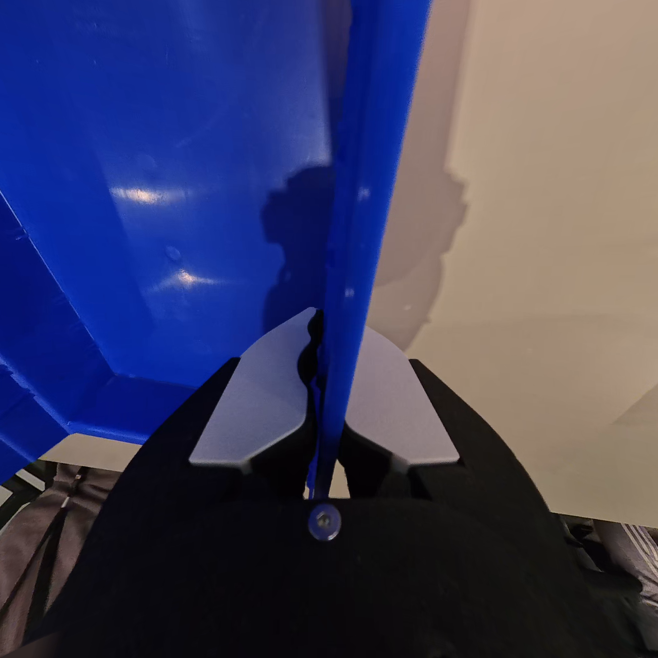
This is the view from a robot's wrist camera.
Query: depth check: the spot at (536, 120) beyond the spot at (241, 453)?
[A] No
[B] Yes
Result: B
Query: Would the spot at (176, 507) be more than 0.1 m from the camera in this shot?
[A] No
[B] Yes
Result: A
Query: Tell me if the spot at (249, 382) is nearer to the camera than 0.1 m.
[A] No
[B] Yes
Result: B
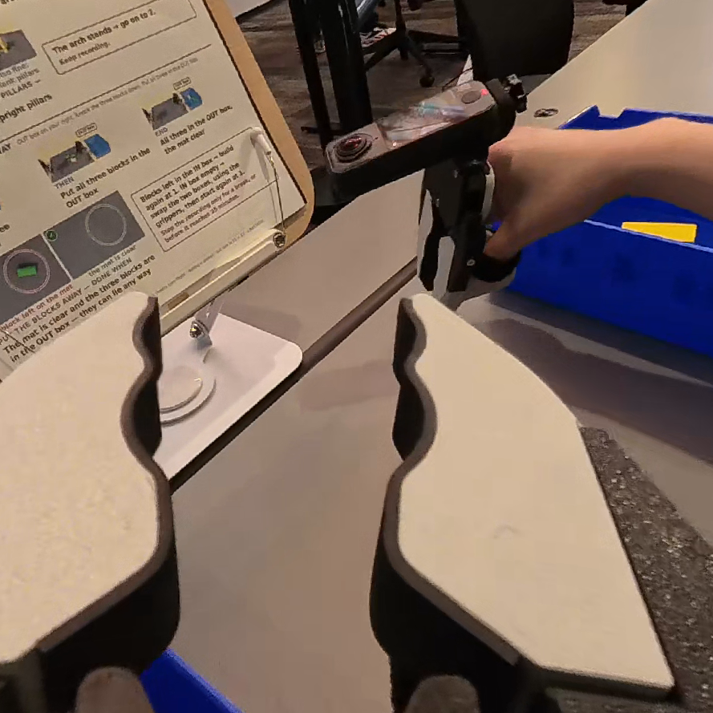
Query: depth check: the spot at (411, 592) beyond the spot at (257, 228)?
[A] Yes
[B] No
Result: B
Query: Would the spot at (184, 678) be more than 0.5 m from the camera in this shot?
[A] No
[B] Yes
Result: A
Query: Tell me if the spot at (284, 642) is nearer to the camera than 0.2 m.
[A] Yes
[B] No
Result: B
